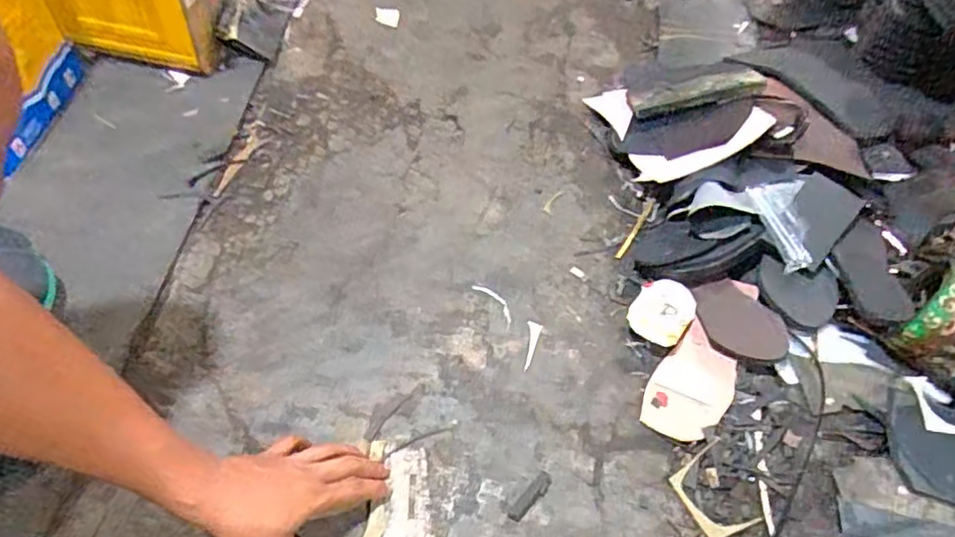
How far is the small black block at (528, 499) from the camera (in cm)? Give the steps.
Endpoints: (549, 474), (508, 518)
True span ≈ 6.2 cm
Apparent span = √((549 − 508)² + (518 − 474)²) = 60 px
Focal length ≈ 600 px
Distance from the camera = focal length × true span ÷ apparent span = 600 × 6.2 ÷ 60 = 62.0 cm
